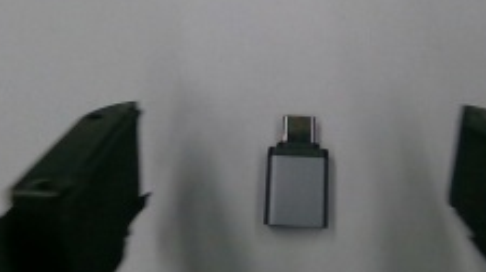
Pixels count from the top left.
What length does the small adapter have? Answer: I make the small adapter about 2.6 centimetres.
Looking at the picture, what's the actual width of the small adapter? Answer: I'd say 1.4 centimetres.
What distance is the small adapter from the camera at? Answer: About 11.1 centimetres.
